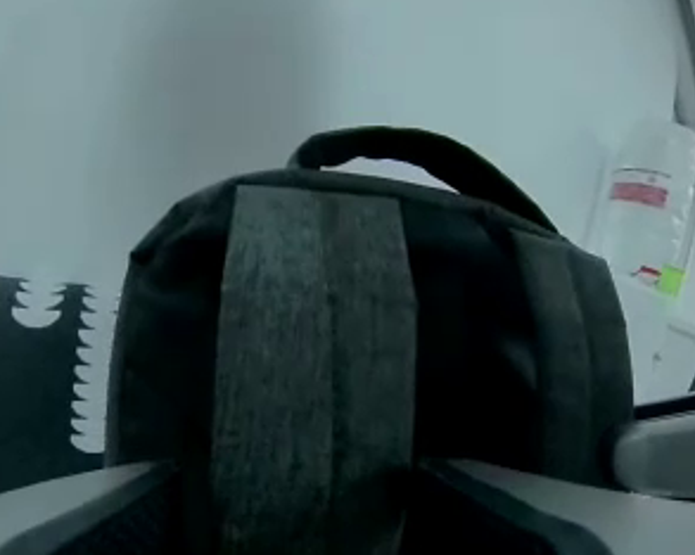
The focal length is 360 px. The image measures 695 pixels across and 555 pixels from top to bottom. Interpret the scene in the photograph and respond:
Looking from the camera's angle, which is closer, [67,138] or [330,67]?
[67,138]

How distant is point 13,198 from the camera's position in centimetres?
27.1

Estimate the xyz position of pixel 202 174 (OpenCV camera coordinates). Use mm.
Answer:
(-165, -121, 385)

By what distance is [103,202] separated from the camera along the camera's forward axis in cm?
32.7

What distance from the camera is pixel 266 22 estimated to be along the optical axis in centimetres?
37.7

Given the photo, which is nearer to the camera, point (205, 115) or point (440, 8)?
point (205, 115)

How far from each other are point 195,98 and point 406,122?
32.3cm

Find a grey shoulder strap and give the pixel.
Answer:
(300,461)

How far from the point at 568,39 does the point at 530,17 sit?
0.213 metres

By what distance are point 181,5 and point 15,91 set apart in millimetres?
198

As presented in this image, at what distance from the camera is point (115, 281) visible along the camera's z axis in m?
0.351

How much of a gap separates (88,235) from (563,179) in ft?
3.516

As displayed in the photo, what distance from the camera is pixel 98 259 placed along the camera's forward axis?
336 millimetres

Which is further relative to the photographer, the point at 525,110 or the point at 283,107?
the point at 525,110

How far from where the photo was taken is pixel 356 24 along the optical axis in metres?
0.446

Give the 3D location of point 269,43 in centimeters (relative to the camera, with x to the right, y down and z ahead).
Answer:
(-9.1, -28.7, 38.7)

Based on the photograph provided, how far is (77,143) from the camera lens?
297mm

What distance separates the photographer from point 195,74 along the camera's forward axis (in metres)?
0.349
